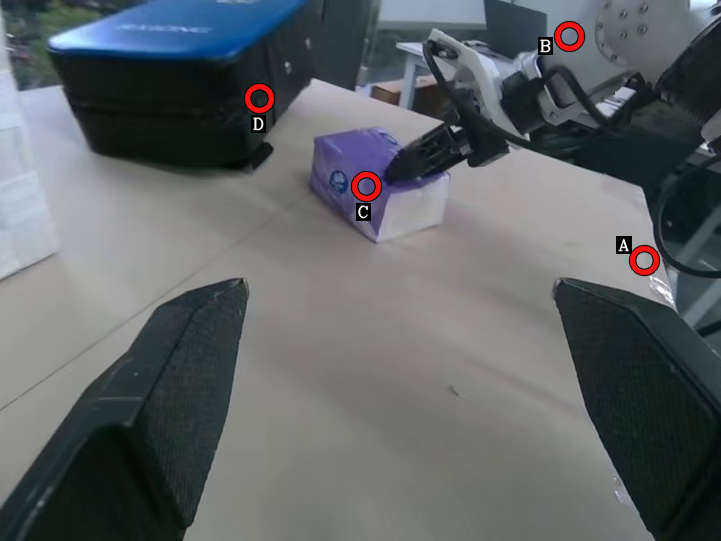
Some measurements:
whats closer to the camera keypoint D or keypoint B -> Keypoint B
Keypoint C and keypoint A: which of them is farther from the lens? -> Keypoint A
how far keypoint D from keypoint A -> About 411 millimeters
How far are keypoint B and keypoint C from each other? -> About 179 millimeters
